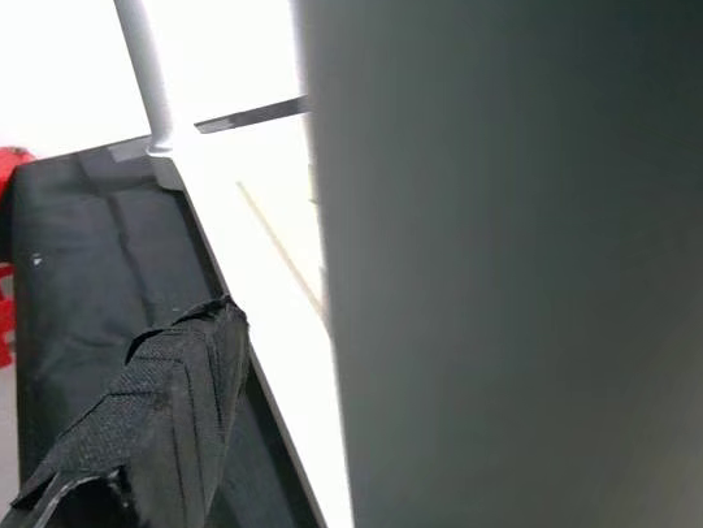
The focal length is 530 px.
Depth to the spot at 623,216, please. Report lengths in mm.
41 mm

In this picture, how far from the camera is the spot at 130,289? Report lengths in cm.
39 cm

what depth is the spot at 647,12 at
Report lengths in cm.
3 cm

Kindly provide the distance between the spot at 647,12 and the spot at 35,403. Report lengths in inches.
13 in

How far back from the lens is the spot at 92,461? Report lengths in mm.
63 mm

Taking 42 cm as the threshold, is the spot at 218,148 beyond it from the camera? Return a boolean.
true

